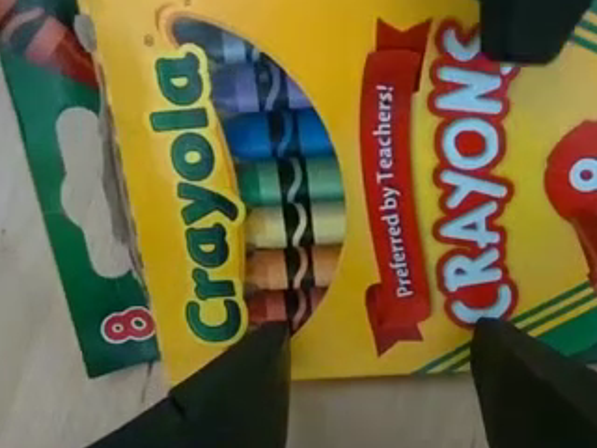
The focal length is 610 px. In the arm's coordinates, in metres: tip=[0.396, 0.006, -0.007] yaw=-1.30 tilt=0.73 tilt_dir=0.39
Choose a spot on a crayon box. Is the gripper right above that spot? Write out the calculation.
Crayon box: pixel (398, 165)
Going straight down, the gripper lands at: (382, 350)
Gap right in the image ~ 0.004 m
Gap up in the image ~ 0.021 m
Image right, in the arm's axes = (cos(yaw), sin(yaw)) = (cos(-1.30), sin(-1.30)) = (0.267, -0.964)
Image up, in the arm's axes = (-sin(yaw), cos(yaw)) = (0.964, 0.267)
Move = gap right * image right + gap up * image up = 0.004 * (0.267, -0.964) + 0.021 * (0.964, 0.267) = (0.021, 0.002) m
Goal = tip + move = (0.396, 0.006) + (0.021, 0.002) = (0.417, 0.008) m
Distance to move = sqrt(0.021**2 + 0.002**2) = 0.021 m
Lined up (within 0.02 m)? 0.021 >= 0.02, so no
